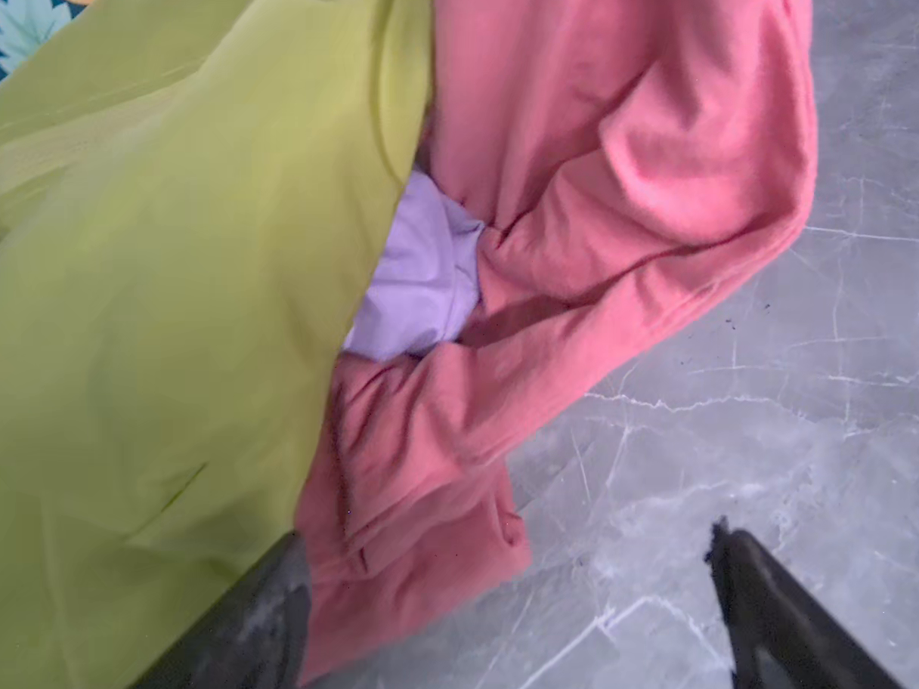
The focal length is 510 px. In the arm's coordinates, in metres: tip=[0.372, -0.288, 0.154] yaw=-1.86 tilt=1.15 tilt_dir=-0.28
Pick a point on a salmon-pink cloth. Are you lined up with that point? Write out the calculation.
Salmon-pink cloth: pixel (620, 139)
Going straight down, the gripper lands at: (522, 644)
Error right in the image: about 0.027 m
Error up in the image: about 0.081 m
Image right, in the arm's axes = (cos(yaw), sin(yaw)) = (cos(-1.86), sin(-1.86)) = (-0.285, -0.958)
Image up, in the arm's axes = (-sin(yaw), cos(yaw)) = (0.958, -0.285)
Move = error right * image right + error up * image up = 0.027 * (-0.285, -0.958) + 0.081 * (0.958, -0.285) = (0.070, -0.049) m
Goal = tip + move = (0.372, -0.288) + (0.070, -0.049) = (0.442, -0.337) m
Length of the move = sqrt(0.070^2 + (-0.049)^2) = 0.085 m
Lined up (within 0.02 m)? 0.085 >= 0.02, so no
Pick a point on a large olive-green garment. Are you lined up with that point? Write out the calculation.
Large olive-green garment: pixel (76, 393)
Going straight down, the gripper lands at: (522, 644)
Error right in the image: about -0.101 m
Error up in the image: about 0.036 m
Image right, in the arm's axes = (cos(yaw), sin(yaw)) = (cos(-1.86), sin(-1.86)) = (-0.285, -0.958)
Image up, in the arm's axes = (-sin(yaw), cos(yaw)) = (0.958, -0.285)
Move = error right * image right + error up * image up = -0.101 * (-0.285, -0.958) + 0.036 * (0.958, -0.285) = (0.063, 0.086) m
Goal = tip + move = (0.372, -0.288) + (0.063, 0.086) = (0.435, -0.202) m
Length of the move = sqrt(0.063^2 + 0.086^2) = 0.107 m
Lined up (within 0.02 m)? 0.107 >= 0.02, so no
